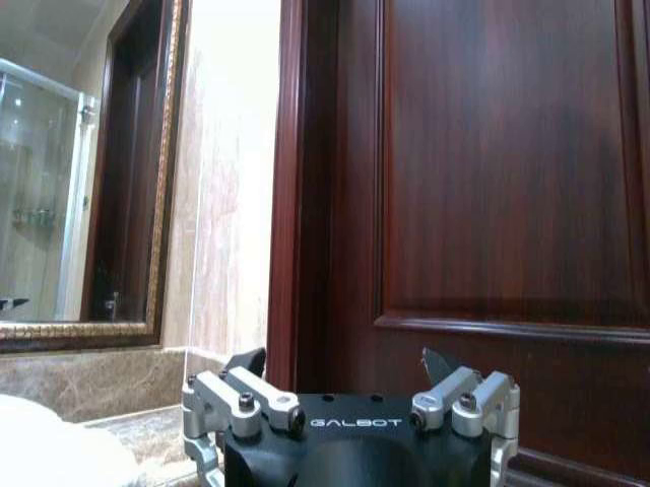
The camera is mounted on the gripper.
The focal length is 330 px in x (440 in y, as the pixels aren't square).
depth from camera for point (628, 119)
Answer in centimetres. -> 43.5 centimetres
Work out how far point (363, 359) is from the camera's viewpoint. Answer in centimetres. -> 66.1 centimetres
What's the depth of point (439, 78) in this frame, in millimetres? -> 627 millimetres
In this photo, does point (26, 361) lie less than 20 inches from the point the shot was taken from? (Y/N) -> N
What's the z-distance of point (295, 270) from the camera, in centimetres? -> 68.3 centimetres
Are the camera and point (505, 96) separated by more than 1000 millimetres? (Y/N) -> N
